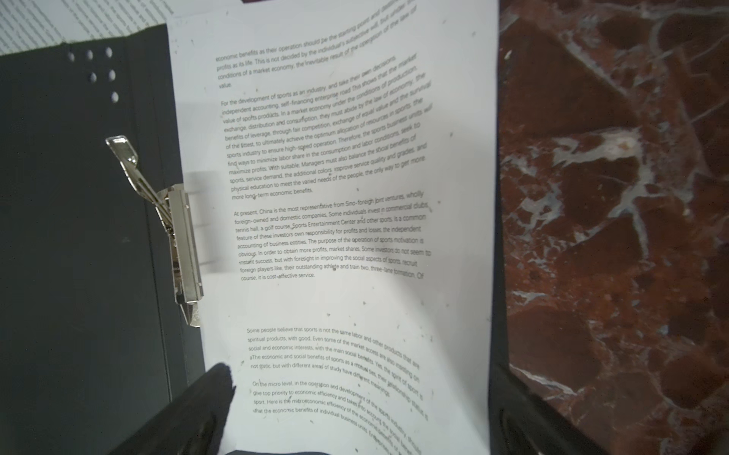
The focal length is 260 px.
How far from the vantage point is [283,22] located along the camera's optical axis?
0.172 meters

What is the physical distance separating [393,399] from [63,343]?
271 mm

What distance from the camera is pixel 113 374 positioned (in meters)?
0.208

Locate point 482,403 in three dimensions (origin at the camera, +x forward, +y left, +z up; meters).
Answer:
(0.177, -0.088, -0.113)

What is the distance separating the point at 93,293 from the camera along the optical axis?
0.205m

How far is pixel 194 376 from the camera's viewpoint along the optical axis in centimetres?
19.9

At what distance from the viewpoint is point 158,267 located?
196 mm

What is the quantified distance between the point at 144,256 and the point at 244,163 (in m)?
0.105

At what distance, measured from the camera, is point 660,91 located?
154 mm

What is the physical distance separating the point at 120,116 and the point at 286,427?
0.249 m

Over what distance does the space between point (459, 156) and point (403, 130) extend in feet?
0.130

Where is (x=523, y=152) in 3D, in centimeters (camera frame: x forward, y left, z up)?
(16.4, -10.8, 4.6)

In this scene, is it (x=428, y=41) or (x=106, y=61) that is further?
(x=106, y=61)

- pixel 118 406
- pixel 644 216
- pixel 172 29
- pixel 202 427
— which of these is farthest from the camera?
pixel 118 406

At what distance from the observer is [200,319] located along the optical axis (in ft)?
0.640

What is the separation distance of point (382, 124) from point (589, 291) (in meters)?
0.169

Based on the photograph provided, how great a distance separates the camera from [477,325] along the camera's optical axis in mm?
174

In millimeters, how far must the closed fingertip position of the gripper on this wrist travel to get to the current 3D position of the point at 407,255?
94

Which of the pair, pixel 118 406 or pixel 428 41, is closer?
pixel 428 41

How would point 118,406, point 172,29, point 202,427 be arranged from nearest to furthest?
point 202,427 → point 172,29 → point 118,406

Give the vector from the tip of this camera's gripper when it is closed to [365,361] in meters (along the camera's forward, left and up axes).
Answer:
(0.088, -0.009, -0.038)

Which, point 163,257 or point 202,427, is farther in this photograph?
point 163,257

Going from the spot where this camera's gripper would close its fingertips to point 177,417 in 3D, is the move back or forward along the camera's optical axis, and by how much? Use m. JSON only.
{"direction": "back", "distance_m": 0.026}

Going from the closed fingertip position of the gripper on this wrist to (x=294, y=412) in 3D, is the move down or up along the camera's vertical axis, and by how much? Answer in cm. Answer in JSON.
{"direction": "down", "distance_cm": 7.7}

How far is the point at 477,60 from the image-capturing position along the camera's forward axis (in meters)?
0.161

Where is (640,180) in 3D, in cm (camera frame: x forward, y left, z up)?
(15.8, -17.6, 2.9)

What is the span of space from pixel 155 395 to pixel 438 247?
0.805 ft
